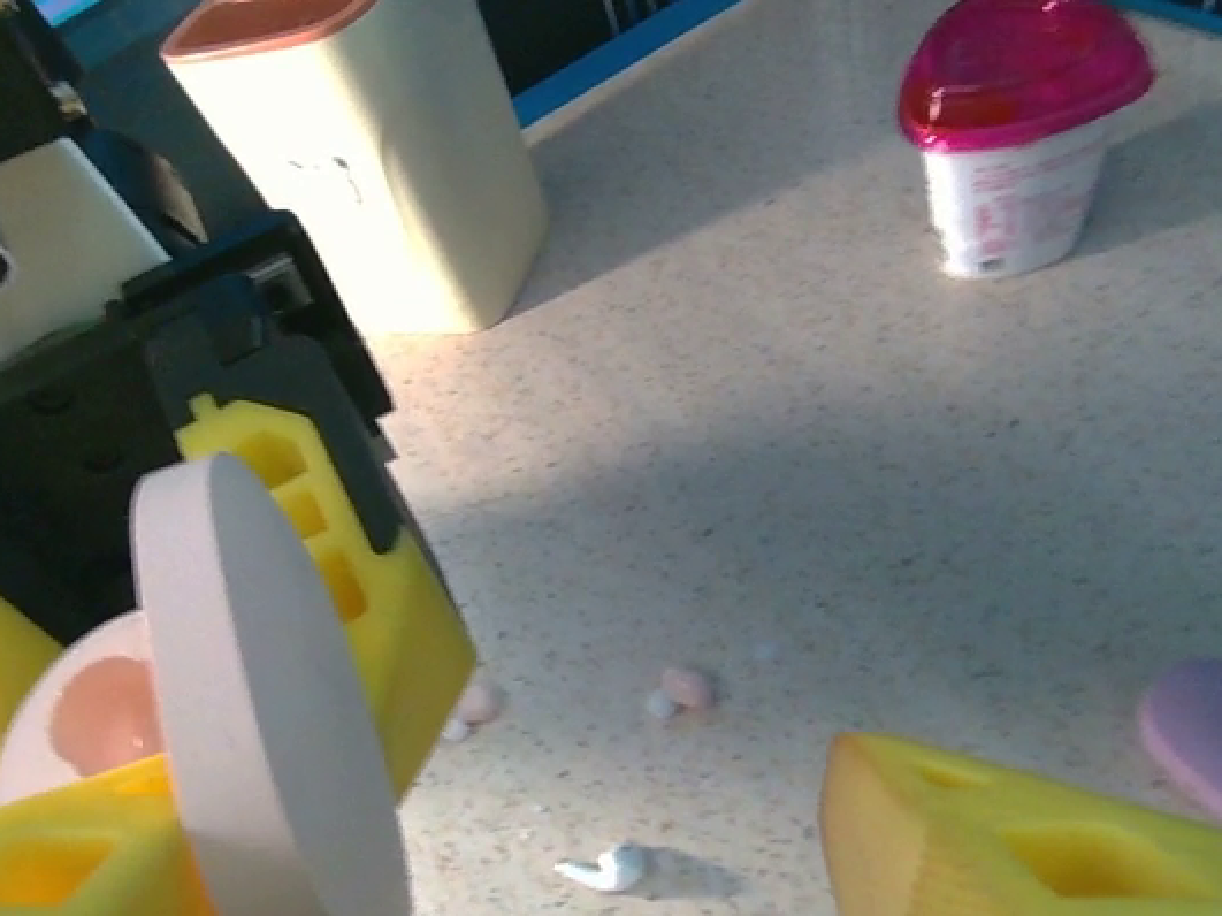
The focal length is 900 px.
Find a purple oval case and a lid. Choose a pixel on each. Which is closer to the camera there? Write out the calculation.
Purple oval case: pixel (1204, 714), depth: about 28.1 cm
Lid: pixel (1025, 63), depth: about 37.4 cm
Compare the depths: 28.1 < 37.4
Closer: purple oval case
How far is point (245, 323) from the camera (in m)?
0.145
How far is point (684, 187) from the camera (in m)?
0.577
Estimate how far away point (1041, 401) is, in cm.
39.6
